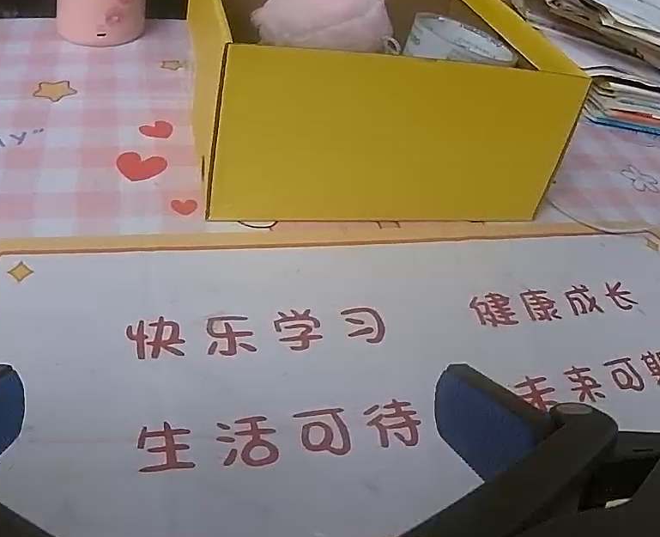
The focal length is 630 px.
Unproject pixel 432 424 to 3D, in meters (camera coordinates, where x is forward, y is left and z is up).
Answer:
(0.318, -0.054, -0.079)

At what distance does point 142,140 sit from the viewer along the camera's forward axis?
44.4 cm

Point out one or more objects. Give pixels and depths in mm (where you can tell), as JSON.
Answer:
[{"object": "open yellow cardboard box", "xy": [386, 136], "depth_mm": 379}, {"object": "white round tin", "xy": [459, 43]}]

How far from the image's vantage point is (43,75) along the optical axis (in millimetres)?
488

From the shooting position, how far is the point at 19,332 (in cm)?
30.0

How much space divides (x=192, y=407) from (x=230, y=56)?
178 mm

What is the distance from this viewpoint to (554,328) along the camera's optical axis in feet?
1.28

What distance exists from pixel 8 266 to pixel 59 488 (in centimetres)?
14.3

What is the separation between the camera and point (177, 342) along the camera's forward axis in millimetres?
320

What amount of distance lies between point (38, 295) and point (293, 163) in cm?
16.6

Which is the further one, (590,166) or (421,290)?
(590,166)

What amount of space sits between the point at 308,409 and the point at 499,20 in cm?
34.8

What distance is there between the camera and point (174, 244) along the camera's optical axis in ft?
1.23

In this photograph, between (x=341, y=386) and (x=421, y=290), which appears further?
(x=421, y=290)

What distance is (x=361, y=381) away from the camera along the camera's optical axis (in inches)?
12.95

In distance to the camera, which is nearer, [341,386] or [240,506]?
[240,506]

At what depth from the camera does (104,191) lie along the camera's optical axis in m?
0.39

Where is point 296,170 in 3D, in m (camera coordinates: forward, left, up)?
(0.381, 0.020, 0.058)
